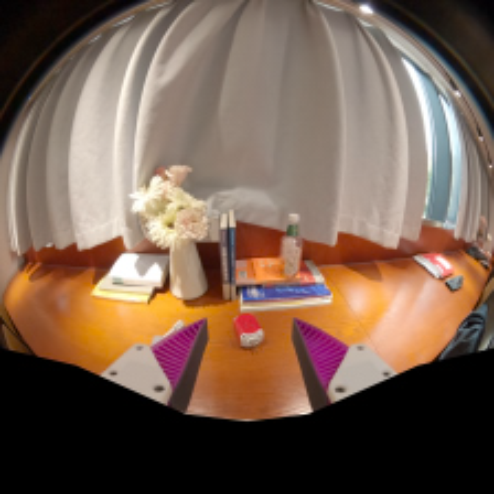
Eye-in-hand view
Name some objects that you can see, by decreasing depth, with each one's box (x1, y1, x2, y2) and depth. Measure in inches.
1. orange book: [236, 258, 324, 287]; 25.3 in
2. white book: [108, 254, 170, 287]; 23.7 in
3. blue book: [240, 284, 333, 302]; 22.9 in
4. white book: [97, 273, 154, 293]; 22.2 in
5. white flower vase: [170, 240, 207, 300]; 22.1 in
6. clear plastic bottle: [280, 214, 302, 278]; 22.1 in
7. white book: [240, 296, 333, 313]; 21.6 in
8. yellow book: [90, 280, 152, 304]; 21.2 in
9. flower bouquet: [130, 165, 210, 300]; 17.4 in
10. red and white object: [234, 313, 265, 348]; 16.0 in

